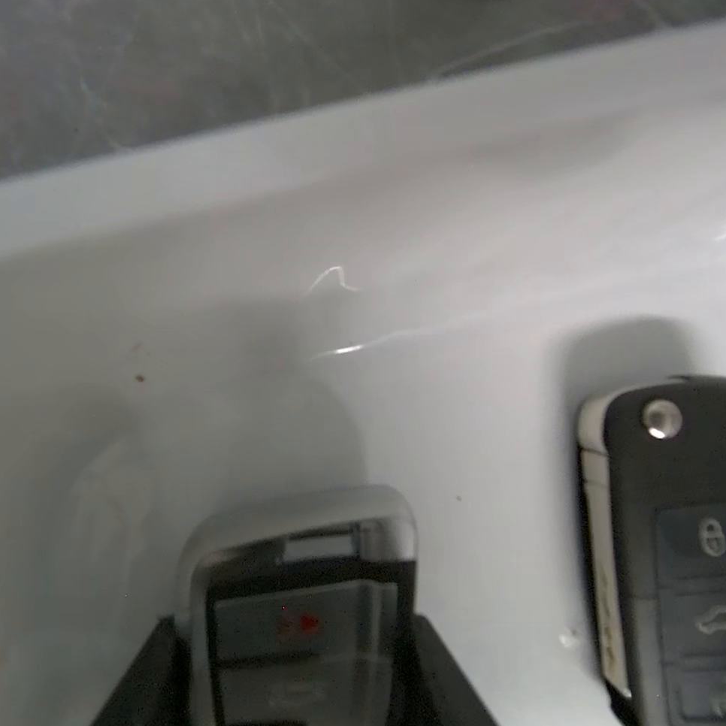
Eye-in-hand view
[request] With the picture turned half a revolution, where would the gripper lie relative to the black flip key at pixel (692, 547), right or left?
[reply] right
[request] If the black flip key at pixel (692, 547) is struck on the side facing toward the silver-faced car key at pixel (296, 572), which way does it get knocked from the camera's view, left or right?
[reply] right
